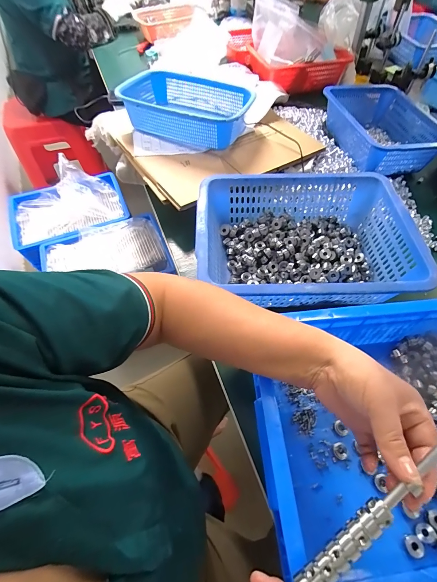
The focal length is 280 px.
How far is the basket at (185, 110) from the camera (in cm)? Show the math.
Edges: (115, 94), (244, 124)
True span ~ 31.3 cm
Span in pixels = sqrt((244 - 115)**2 + (124 - 94)**2) = 132 px
Distance = focal length * true span / span in pixels = 280 * 31.3 / 132 = 66.4 cm
